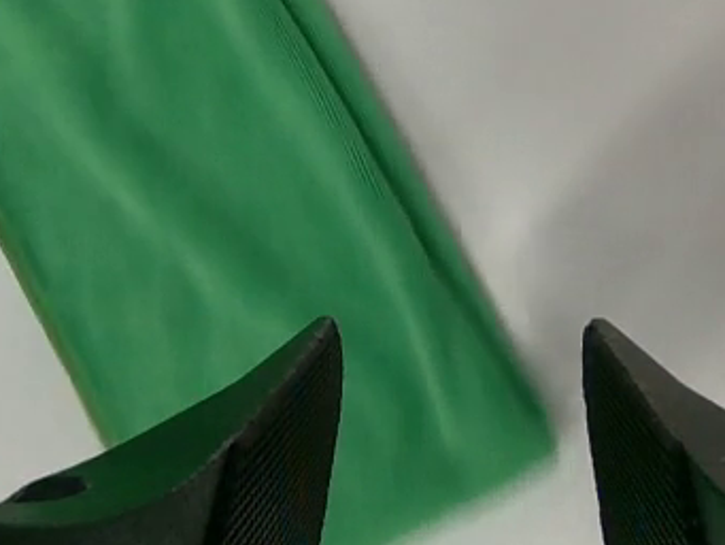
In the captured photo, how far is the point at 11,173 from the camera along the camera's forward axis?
333 millimetres

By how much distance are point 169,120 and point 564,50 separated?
0.146m

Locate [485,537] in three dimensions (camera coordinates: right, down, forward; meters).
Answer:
(0.043, 0.092, 0.291)

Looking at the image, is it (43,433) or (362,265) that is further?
(43,433)

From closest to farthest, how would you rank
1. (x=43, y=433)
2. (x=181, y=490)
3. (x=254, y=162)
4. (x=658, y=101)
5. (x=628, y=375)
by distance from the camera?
(x=181, y=490) < (x=628, y=375) < (x=658, y=101) < (x=254, y=162) < (x=43, y=433)

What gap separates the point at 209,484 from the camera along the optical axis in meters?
0.081

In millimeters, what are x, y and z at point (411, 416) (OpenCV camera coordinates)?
(17, 49, 289)

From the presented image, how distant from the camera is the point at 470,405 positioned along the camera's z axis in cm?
28.1

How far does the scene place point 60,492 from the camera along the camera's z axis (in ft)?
0.255

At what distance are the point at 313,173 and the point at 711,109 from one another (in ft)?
0.445

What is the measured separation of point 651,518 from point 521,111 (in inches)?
7.94

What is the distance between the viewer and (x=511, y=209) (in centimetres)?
27.8

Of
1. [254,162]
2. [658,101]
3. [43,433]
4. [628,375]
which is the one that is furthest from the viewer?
[43,433]

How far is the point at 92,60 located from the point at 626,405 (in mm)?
274

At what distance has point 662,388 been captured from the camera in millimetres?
105

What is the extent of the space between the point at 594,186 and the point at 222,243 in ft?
0.440

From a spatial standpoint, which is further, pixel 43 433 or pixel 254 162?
pixel 43 433

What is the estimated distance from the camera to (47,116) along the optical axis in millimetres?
333

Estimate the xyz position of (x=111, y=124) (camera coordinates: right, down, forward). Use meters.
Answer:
(-0.093, -0.056, 0.323)

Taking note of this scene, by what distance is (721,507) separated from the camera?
68mm

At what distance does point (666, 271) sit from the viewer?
261 mm

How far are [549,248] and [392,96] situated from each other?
0.076 metres

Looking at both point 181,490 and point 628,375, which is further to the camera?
point 628,375
